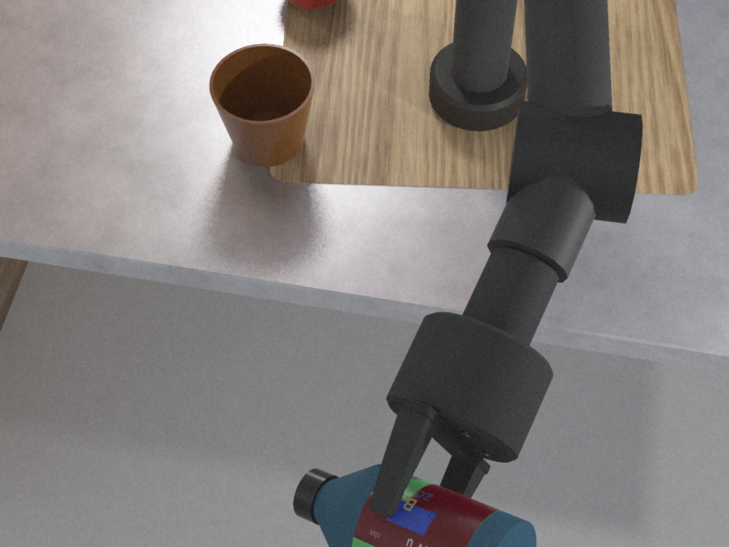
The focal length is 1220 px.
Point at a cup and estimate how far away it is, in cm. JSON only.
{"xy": [263, 96], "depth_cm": 109.2}
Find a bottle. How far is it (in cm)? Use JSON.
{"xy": [411, 519], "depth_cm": 64.5}
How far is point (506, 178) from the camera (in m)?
1.067
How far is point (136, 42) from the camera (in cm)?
115.8
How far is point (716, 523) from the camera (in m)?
1.669
